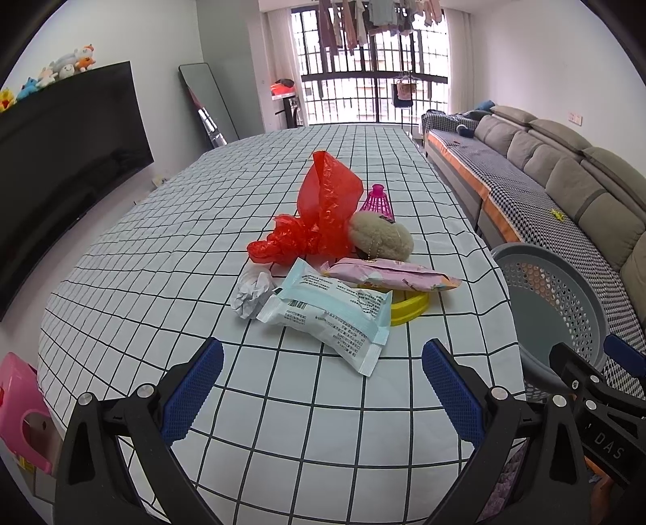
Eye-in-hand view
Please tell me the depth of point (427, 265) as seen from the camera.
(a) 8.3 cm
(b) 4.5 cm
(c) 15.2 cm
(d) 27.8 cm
(d) 27.8 cm
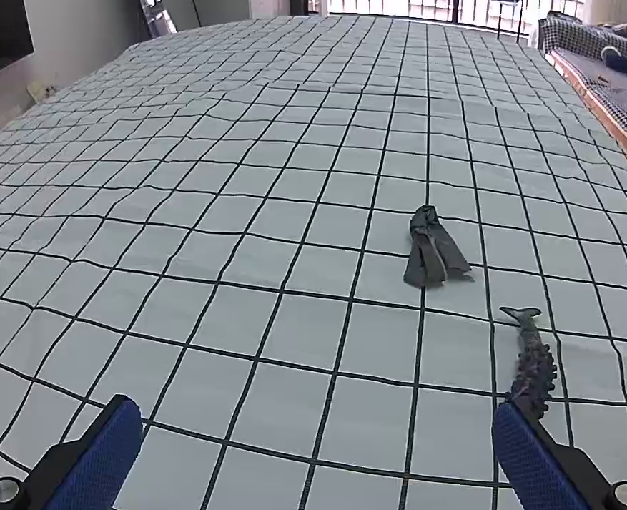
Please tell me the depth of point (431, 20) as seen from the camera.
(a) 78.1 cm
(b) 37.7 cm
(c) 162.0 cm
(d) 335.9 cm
(d) 335.9 cm
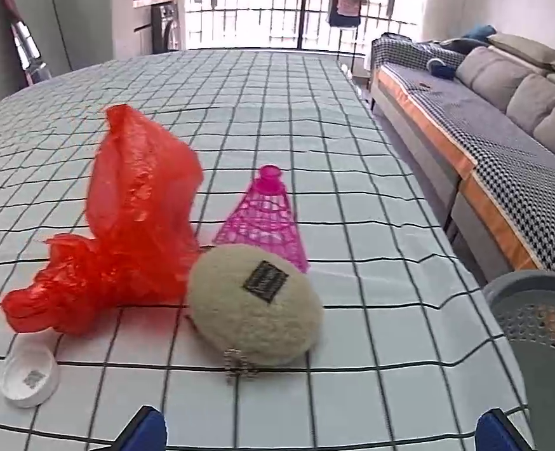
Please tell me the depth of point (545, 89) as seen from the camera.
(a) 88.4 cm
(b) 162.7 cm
(b) 162.7 cm
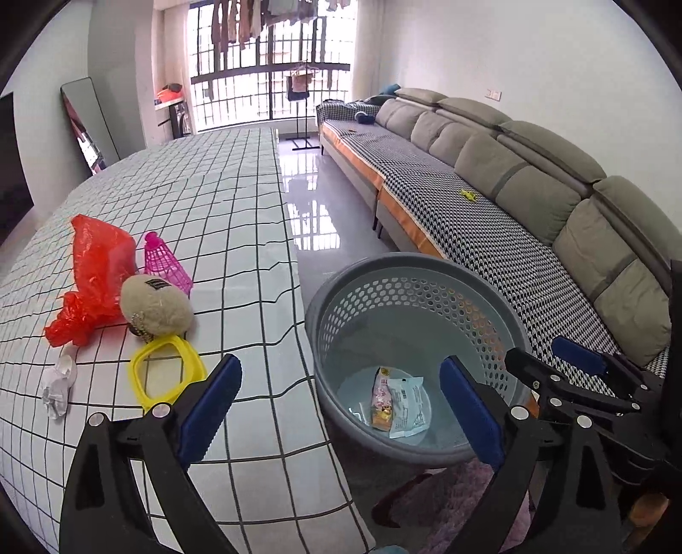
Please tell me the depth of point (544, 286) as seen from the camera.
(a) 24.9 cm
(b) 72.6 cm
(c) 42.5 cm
(b) 72.6 cm
